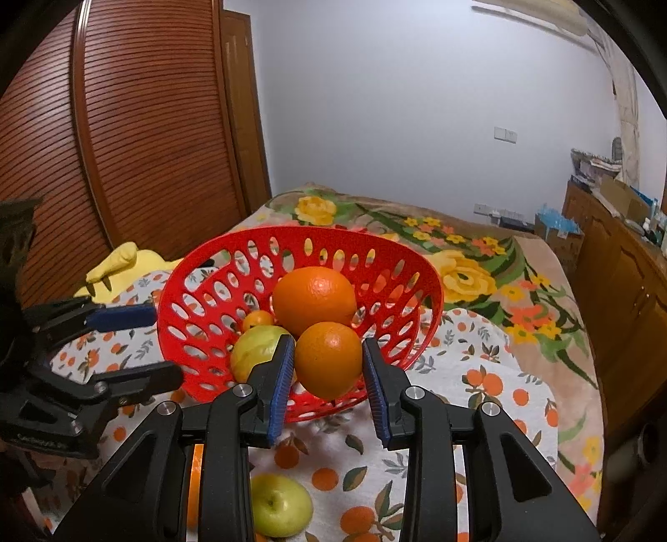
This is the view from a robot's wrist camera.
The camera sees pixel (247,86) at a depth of 162.0 centimeters.
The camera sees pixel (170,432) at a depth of 5.4 centimeters.
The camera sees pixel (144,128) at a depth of 65.2 centimeters.
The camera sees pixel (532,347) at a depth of 49.3 centimeters.
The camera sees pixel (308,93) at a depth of 168.0 centimeters.
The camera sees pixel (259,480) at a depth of 12.3 centimeters.
